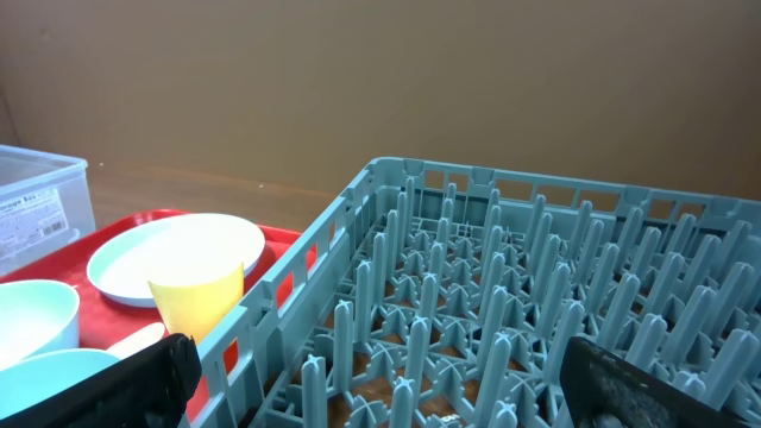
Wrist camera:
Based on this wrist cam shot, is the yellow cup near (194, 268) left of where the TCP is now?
Yes
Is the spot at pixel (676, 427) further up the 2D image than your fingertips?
No.
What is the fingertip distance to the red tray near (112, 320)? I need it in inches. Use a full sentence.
The distance separating the red tray near (112, 320) from the fingertips is 14.4 inches.
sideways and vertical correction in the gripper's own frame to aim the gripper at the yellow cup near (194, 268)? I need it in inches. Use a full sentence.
To center the yellow cup near (194, 268) on the tool axis, the gripper moves 5.9 inches left and 3.9 inches down.
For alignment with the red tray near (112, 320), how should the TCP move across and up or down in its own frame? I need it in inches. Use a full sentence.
The alignment correction needed for the red tray near (112, 320) in the gripper's frame is 9.8 inches left and 6.6 inches down.
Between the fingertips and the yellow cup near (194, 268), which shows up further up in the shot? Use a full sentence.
In the shot, the yellow cup near (194, 268) appears further up.
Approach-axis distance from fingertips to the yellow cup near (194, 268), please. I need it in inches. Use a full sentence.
The forward offset of the yellow cup near (194, 268) from the gripper's fingertips along the gripper's axis is 7.6 inches.
